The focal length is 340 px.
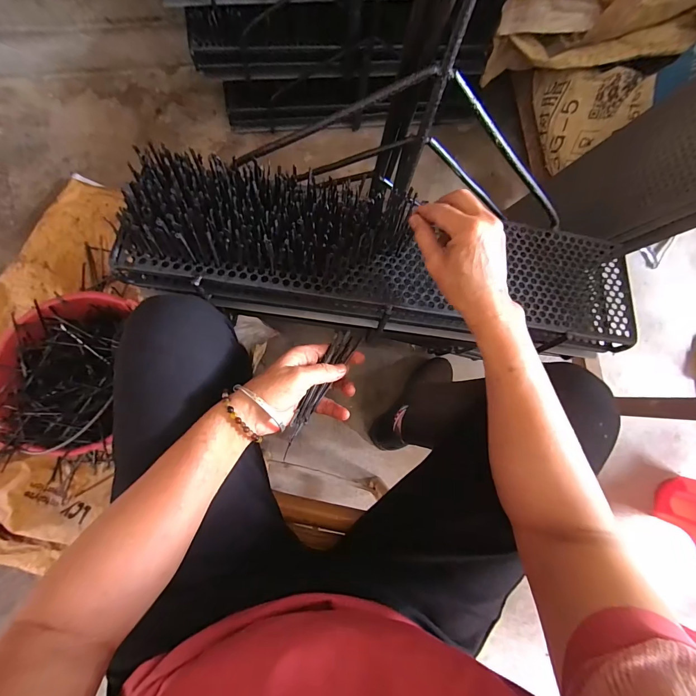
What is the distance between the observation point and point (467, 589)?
14.68 inches

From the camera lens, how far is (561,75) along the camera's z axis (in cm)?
76.8

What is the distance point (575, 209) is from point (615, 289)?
8.92 inches

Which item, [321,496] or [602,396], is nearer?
[602,396]

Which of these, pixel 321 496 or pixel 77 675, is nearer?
pixel 77 675

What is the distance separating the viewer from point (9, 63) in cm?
81.5

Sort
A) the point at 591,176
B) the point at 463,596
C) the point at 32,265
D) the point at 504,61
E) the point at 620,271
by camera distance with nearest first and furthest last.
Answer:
the point at 463,596 → the point at 620,271 → the point at 591,176 → the point at 32,265 → the point at 504,61

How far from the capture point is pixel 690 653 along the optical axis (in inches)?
7.43

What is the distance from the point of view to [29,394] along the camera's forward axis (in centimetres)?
56.0

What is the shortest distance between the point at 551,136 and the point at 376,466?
84.2 centimetres

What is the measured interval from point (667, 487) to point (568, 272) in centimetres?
80.4

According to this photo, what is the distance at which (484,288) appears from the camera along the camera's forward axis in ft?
0.98

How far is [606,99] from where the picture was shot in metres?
0.67

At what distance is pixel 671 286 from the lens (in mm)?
924

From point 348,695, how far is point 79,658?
186 mm

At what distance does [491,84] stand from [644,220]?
2.209 feet

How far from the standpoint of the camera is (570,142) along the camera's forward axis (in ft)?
2.38

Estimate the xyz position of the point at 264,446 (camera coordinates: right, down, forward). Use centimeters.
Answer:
(-18.6, 22.0, 76.1)

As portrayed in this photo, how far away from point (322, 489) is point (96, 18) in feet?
3.71

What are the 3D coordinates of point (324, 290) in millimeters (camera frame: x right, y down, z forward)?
(-26, -64, 381)

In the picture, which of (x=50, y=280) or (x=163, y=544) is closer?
(x=163, y=544)

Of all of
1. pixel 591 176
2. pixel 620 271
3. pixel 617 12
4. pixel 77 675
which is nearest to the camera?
pixel 77 675

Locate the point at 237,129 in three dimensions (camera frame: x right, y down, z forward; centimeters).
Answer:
(-28.0, -55.1, 86.2)
